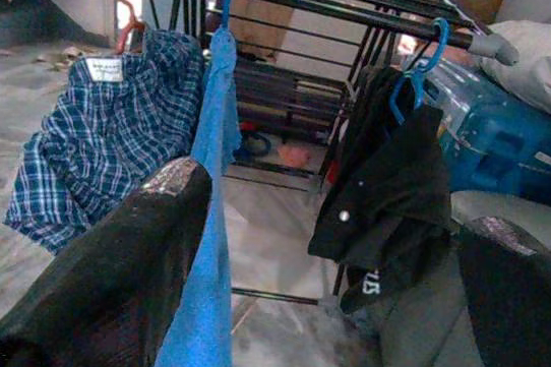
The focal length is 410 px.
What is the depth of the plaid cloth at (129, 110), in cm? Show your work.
True span ≈ 28.5 cm
Edges: (47, 248), (176, 32)
Apparent span = √((176 - 47)² + (248 - 32)²) = 252 px
Depth = focal length · true span / apparent span = 410 · 28.5 / 252 = 46.4 cm
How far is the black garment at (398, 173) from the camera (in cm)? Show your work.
True span ≈ 23.1 cm
Edges: (367, 271), (419, 108)
Apparent span = √((419 - 367)² + (271 - 108)²) = 171 px
Depth = focal length · true span / apparent span = 410 · 23.1 / 171 = 55.4 cm
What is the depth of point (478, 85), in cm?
100.8
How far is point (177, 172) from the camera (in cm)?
8.8
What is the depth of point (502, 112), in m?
0.850
